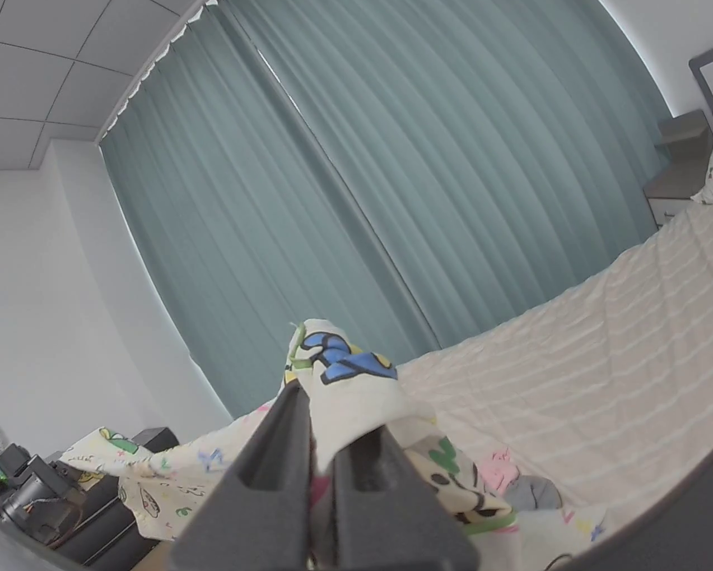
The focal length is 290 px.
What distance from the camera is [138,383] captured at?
5.334 feet

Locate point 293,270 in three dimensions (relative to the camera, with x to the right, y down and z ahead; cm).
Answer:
(-35.3, -8.0, 162.0)

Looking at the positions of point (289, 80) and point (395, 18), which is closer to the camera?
point (395, 18)

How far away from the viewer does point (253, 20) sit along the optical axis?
1176mm

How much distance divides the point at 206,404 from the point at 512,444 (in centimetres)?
205.0

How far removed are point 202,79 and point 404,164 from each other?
140.4 cm

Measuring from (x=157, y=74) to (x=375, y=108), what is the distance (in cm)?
169.2

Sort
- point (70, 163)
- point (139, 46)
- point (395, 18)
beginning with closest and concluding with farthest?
point (395, 18), point (139, 46), point (70, 163)

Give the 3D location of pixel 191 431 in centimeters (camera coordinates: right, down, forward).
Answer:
(-110.6, 107.6, 177.8)

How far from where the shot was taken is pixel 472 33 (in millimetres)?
1017

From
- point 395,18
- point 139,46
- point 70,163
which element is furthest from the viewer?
point 70,163

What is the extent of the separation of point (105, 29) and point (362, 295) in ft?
7.542

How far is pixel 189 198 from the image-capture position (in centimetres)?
164.7

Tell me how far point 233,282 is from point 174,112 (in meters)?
1.256

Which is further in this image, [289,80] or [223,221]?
[223,221]

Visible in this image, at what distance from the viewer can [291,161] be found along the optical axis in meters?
1.420

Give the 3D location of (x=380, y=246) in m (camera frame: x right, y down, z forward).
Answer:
(0.120, -0.190, 1.450)

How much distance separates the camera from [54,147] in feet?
4.396

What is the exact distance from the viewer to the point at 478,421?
30.31 inches

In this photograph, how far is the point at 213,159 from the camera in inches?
60.02

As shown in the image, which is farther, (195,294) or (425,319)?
(195,294)

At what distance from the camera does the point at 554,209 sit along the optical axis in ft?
3.991

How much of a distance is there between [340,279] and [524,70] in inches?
54.71
